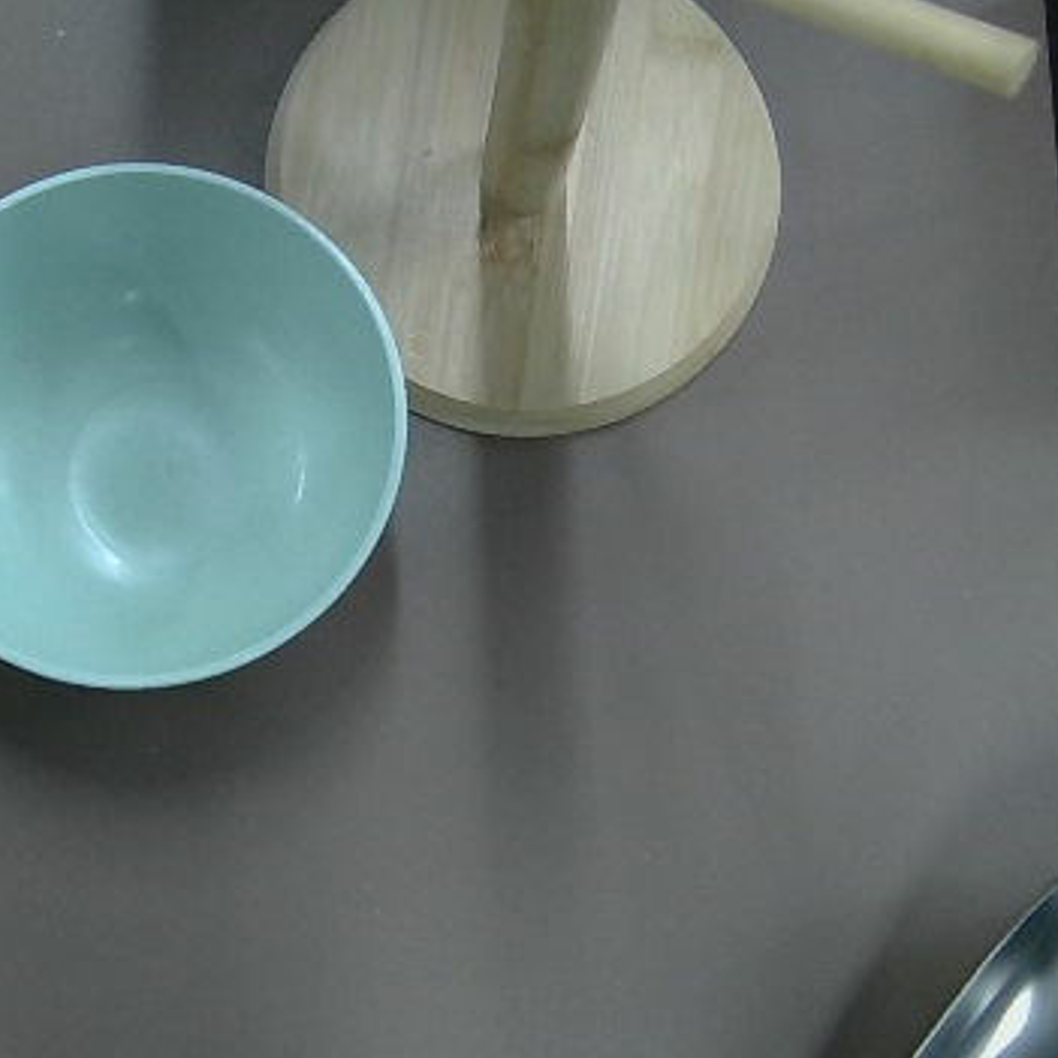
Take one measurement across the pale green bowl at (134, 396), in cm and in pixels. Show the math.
Physical size ≈ 13.4 cm
Edges: (134, 164), (134, 685)
Apparent size = 685 - 164 = 521 px
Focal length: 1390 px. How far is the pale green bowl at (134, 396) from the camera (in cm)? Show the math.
Distance from the camera = focal length * physical size / apparent size = 1390 * 13.4 / 521 = 35.8 cm
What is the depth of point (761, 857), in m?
0.391
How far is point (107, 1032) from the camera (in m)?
0.381
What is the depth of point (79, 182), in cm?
35.7
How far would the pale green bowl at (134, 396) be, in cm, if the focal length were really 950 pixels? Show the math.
Distance from the camera = focal length * physical size / apparent size = 950 * 13.4 / 521 = 24.4 cm
